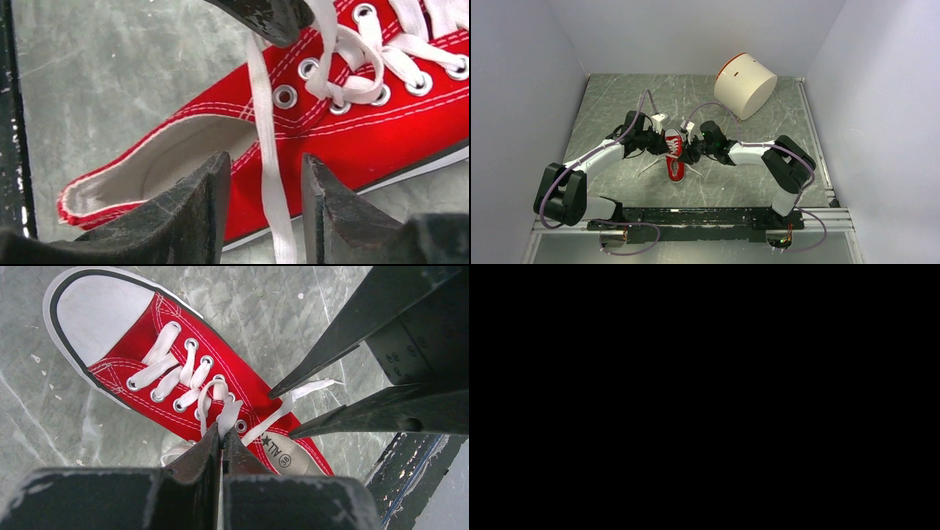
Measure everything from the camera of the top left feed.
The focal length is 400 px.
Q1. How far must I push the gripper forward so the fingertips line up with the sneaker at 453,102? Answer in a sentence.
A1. I'd say 18 mm.

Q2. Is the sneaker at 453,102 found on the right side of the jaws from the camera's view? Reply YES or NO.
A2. YES.

